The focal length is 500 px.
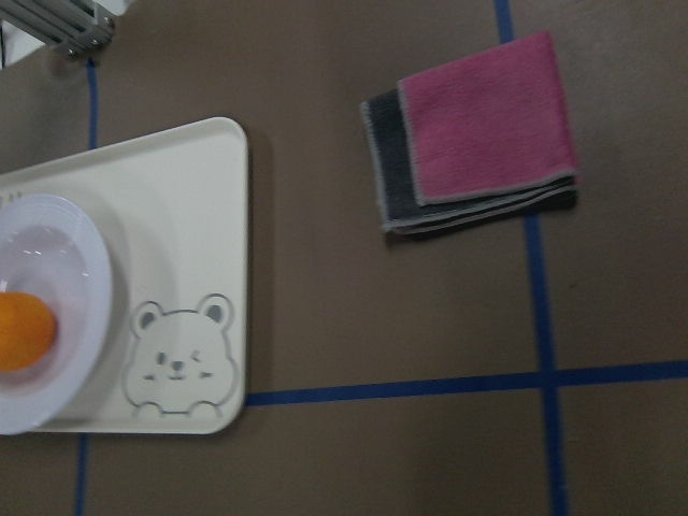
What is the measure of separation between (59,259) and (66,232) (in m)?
0.04

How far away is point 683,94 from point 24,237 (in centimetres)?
58.1

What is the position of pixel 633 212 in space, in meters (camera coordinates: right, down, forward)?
(0.182, -0.028, 0.312)

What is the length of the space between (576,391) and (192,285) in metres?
0.30

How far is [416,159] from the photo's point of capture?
35.8 cm

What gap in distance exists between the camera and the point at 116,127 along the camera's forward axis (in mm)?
491

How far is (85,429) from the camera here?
1.446 feet

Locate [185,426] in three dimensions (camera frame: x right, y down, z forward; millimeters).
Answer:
(-130, 139, 405)

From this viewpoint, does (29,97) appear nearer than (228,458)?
No

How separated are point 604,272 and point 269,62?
0.32 m

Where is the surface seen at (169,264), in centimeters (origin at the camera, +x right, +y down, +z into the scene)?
(-15.5, 0.8, 43.9)

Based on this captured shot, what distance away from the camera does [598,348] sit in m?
0.31

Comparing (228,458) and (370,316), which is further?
(228,458)

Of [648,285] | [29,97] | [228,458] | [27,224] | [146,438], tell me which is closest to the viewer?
[648,285]

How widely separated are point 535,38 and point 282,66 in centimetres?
20.6

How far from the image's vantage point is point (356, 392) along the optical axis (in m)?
0.36

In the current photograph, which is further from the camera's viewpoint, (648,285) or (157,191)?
(157,191)

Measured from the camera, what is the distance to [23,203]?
19.14 inches

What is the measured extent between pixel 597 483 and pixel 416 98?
27.9 centimetres

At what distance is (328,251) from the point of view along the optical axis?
386 millimetres

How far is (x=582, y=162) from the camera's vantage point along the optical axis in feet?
1.07

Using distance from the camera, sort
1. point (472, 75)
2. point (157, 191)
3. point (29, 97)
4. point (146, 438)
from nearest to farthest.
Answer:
point (472, 75) → point (146, 438) → point (157, 191) → point (29, 97)

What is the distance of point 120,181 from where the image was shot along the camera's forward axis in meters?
0.48
